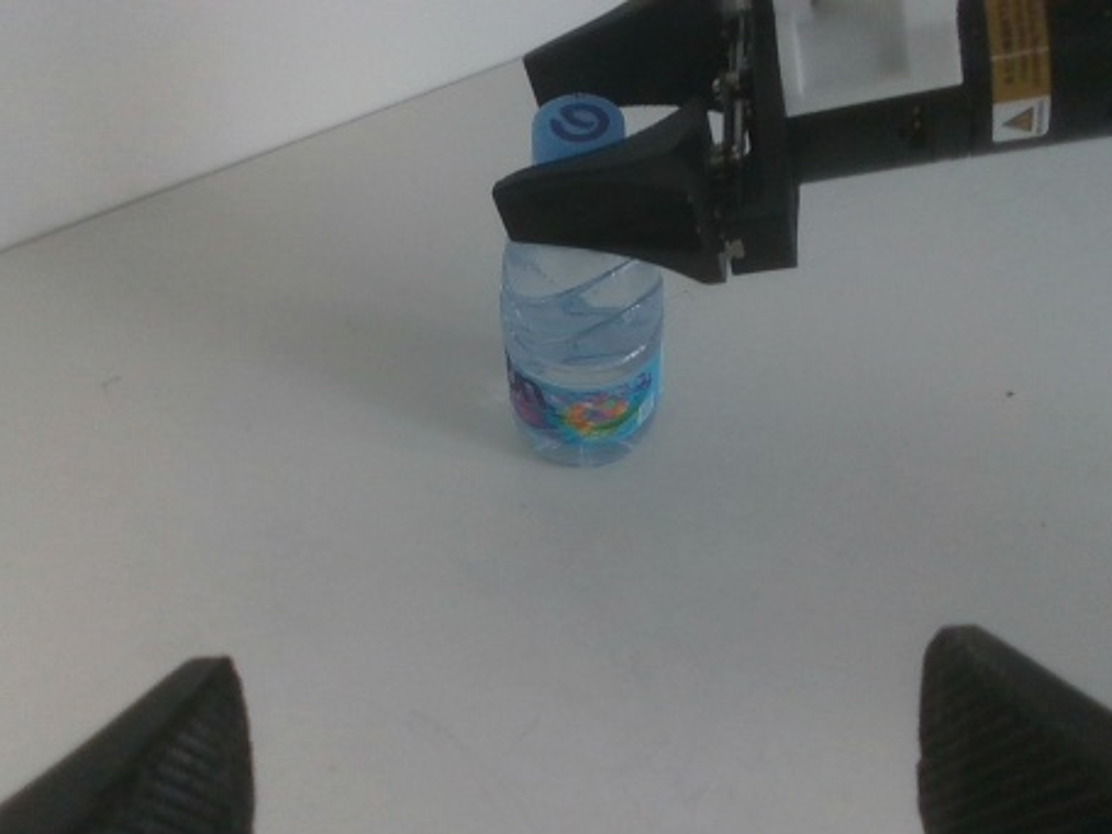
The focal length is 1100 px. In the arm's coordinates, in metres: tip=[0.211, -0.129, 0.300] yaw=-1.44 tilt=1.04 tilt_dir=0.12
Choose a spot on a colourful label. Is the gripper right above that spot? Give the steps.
Colourful label: at (584, 415)
Going straight down, the gripper lands: below the picture
Error right in the picture ≈ 0.007 m
Error up in the picture ≈ 0.237 m
Picture right, in the arm's axes = (cos(yaw), sin(yaw)) = (cos(-1.44), sin(-1.44)) = (0.130, -0.991)
Picture up, in the arm's axes = (-sin(yaw), cos(yaw)) = (0.991, 0.130)
Move = error right · picture right + error up · picture up = 0.007 · (0.130, -0.991) + 0.237 · (0.991, 0.130) = (0.236, 0.024) m
Target = tip + move = (0.211, -0.129) + (0.236, 0.024) = (0.447, -0.105) m
Length of the move = √(0.236² + 0.024²) = 0.237 m
Lined up (within 0.02 m)? 0.237 ≥ 0.02, so no
